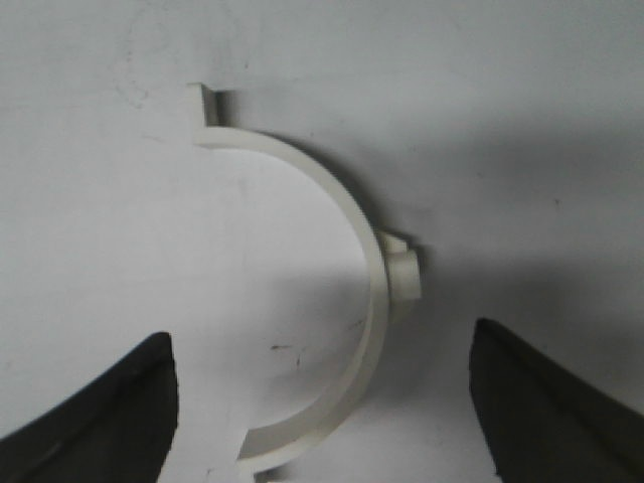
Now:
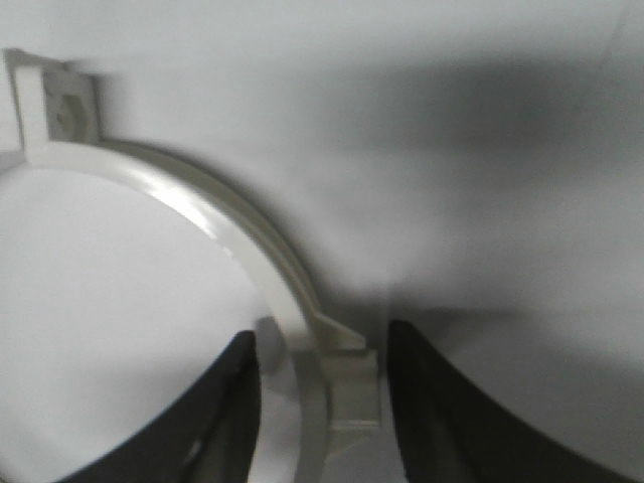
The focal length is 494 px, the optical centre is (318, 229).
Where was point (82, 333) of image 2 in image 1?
out of view
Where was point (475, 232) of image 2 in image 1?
out of view
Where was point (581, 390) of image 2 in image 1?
out of view
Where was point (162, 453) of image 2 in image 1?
on the gripper
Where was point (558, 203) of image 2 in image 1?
out of view
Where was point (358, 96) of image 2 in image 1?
out of view
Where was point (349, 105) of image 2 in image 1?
out of view
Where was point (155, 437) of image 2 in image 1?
on the gripper
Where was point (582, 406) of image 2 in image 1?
out of view
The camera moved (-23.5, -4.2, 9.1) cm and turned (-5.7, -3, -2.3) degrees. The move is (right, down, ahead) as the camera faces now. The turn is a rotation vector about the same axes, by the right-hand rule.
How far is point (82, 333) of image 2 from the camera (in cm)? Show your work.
Same point in image 1: out of view, so can't triangulate
Depth ≈ 12.9 cm
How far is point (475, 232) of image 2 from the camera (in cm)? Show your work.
Same point in image 1: out of view, so can't triangulate
Depth ≈ 11.7 cm
